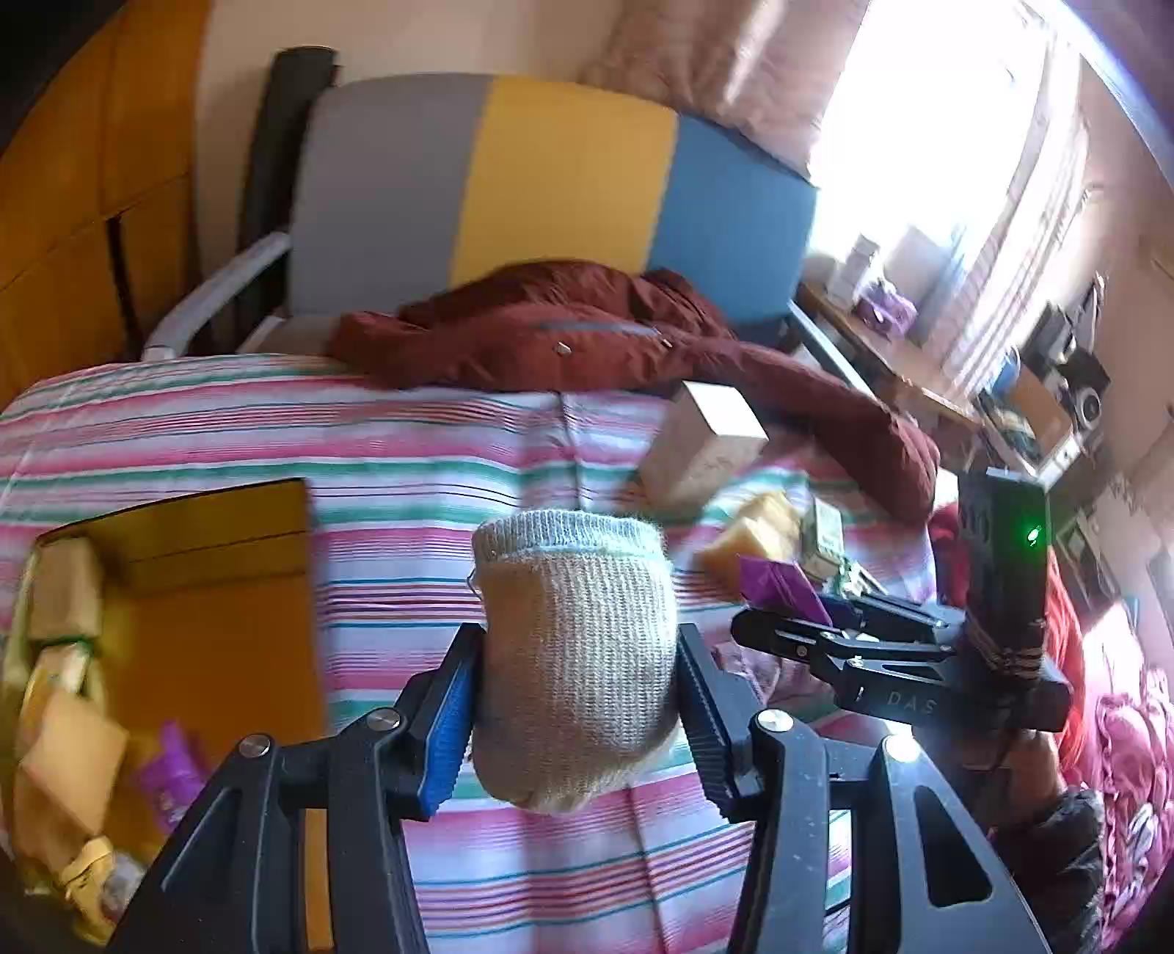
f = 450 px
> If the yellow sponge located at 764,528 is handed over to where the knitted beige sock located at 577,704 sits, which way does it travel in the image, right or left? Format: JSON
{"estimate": "left"}
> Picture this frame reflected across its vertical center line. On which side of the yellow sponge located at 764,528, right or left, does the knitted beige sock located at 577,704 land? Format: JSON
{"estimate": "right"}
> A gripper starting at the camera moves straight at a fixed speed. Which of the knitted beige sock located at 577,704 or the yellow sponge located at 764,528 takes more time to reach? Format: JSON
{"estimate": "the yellow sponge"}
